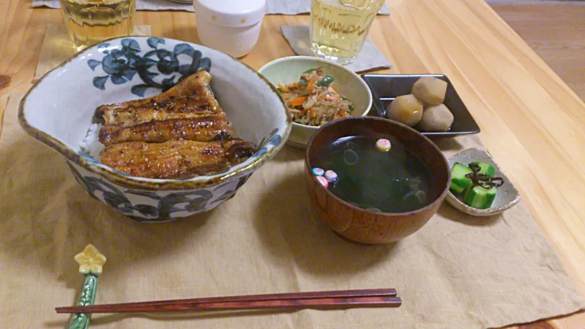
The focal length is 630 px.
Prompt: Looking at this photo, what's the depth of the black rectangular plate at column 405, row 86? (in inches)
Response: 24.9

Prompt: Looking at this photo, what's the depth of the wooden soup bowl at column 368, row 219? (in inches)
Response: 17.3

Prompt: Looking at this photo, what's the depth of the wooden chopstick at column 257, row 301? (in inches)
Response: 16.9

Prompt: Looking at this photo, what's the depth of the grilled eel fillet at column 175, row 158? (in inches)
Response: 18.4

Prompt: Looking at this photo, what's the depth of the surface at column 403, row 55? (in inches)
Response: 28.3

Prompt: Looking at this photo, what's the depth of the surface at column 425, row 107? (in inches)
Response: 23.2

